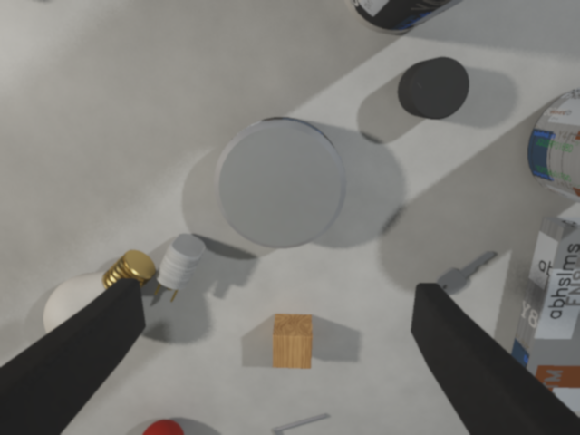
Question: Give me the depth of the can near (280, 183).
Answer: 9.0 inches.

Question: How far away does the charger near (179, 263) sit from the point where this was shot?
Answer: 9.8 inches.

Question: Is point (344, 403) nearer the camera than the bulb near (93, 285), or is it the reverse?
Answer: The bulb near (93, 285).

Question: closer one? the cylinder near (433, 88) / the cube near (292, 341)
Answer: The cylinder.

Question: Which has the larger depth value, the hex key near (298, 423) or point (156, 51)?
Answer: The hex key near (298, 423).

Question: Is point (229, 342) nearer the camera than point (576, 75), or is it the reverse?
Answer: Point (576, 75).

Question: Could you estimate how far point (526, 122) is from the camera?
Answer: 9.6 inches.

Question: Give the depth of point (431, 218) relative to the camera.
Answer: 10.6 inches.

